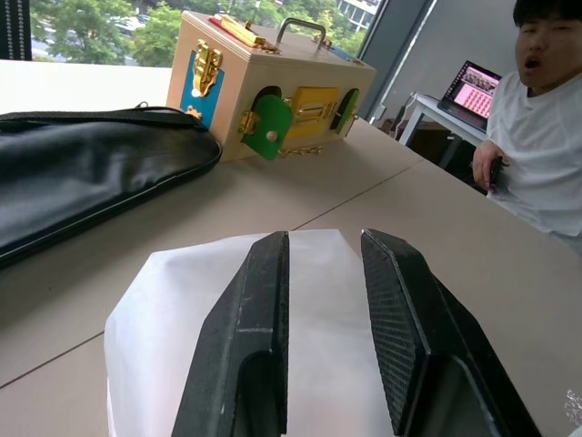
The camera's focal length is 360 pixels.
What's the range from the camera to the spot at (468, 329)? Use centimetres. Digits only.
6.2

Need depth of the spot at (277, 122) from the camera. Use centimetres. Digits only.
40.5

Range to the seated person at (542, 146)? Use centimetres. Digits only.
92.9

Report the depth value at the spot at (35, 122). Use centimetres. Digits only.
30.4

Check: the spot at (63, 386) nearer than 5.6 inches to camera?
no

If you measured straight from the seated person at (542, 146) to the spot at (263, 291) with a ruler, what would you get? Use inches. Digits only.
43.5

